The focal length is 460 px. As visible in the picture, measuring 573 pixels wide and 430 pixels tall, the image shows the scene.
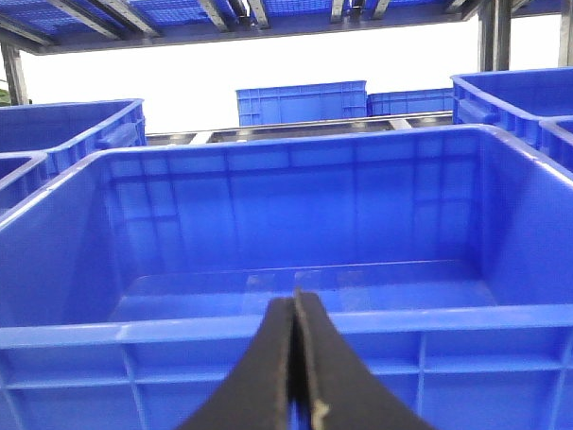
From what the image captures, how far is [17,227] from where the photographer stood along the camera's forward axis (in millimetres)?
357

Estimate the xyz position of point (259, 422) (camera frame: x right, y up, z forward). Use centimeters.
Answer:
(-0.4, -2.9, 6.6)

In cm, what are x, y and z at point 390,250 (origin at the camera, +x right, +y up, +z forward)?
(12.1, -4.2, 54.5)

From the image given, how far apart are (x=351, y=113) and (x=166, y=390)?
1394 mm

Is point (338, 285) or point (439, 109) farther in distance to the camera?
point (439, 109)

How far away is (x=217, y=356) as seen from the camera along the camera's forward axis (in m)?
0.224

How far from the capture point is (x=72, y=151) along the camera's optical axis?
558 millimetres

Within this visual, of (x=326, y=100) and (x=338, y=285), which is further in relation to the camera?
(x=326, y=100)

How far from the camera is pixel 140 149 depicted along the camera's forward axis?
1.661 ft

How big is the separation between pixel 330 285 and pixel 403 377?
299 mm

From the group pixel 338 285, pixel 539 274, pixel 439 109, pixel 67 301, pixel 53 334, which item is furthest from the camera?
pixel 439 109

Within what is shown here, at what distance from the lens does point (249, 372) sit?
0.080 meters

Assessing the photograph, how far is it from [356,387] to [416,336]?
15.0 centimetres

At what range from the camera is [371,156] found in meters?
0.499

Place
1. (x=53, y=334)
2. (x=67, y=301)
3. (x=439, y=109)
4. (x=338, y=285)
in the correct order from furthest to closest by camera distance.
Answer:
(x=439, y=109) → (x=338, y=285) → (x=67, y=301) → (x=53, y=334)

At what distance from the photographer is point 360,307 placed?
0.487 meters

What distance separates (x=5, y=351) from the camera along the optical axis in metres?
0.223

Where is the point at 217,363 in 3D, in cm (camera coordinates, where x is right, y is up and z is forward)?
(-3.3, -7.1, 22.6)

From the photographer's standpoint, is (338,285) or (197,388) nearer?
(197,388)

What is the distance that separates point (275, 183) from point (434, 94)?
152.1cm

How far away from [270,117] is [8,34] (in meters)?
1.161

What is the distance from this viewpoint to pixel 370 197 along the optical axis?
1.698ft

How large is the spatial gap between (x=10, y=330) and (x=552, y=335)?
0.253 meters
